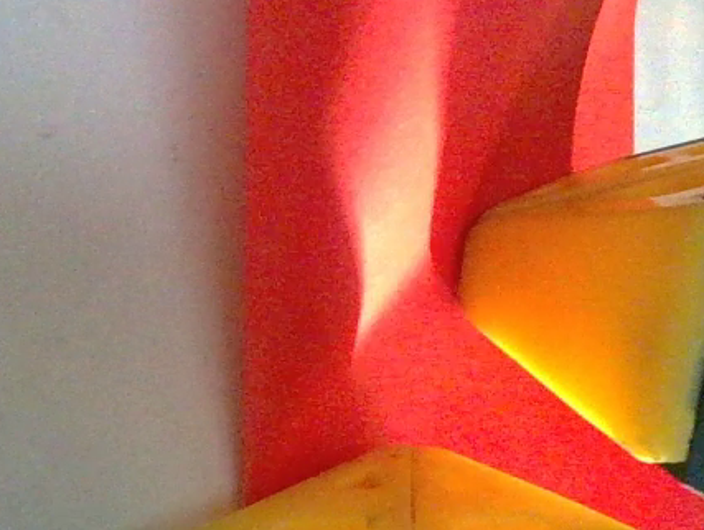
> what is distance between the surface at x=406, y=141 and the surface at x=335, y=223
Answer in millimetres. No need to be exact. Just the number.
15
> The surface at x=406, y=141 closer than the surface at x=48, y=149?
no
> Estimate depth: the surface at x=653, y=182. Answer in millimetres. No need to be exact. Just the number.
89
